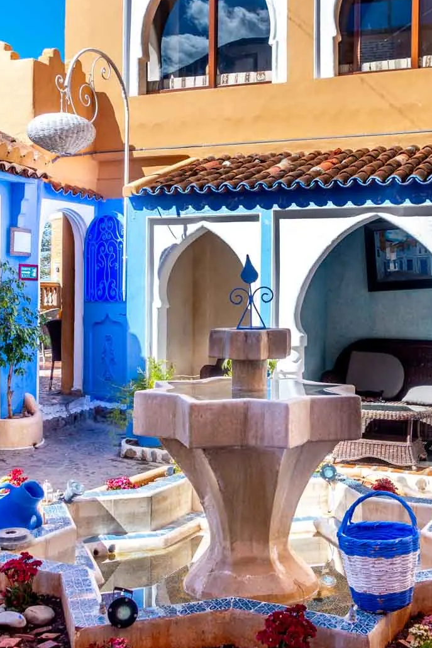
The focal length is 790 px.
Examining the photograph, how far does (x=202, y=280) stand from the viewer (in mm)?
12135

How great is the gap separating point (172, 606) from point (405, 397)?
5517 mm

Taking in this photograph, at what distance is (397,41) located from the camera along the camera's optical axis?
9.68 meters

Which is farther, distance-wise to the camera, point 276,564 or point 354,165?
point 354,165

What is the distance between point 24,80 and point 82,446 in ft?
16.9

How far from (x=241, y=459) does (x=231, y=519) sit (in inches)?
15.7

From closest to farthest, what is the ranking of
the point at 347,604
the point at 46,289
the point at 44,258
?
the point at 347,604 < the point at 46,289 < the point at 44,258

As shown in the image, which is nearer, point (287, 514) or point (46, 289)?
point (287, 514)

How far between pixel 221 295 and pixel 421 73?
441cm

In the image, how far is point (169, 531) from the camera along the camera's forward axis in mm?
5890

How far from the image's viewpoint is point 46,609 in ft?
13.9

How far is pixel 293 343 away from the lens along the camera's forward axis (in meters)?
8.70

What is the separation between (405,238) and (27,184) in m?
4.88

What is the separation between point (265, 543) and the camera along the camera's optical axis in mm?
4751

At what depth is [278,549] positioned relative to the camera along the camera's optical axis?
16.0 ft

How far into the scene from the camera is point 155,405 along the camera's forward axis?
15.1 feet

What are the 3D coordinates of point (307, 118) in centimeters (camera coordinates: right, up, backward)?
(116, 261, -994)

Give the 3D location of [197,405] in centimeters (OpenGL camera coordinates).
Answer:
(-10, -43, -426)

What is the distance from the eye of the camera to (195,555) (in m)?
5.65

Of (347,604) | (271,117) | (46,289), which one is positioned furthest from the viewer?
(46,289)

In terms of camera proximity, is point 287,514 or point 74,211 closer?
point 287,514

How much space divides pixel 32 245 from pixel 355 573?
7188 millimetres

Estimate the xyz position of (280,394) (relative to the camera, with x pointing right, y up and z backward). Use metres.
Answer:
(0.40, -0.43, -4.92)
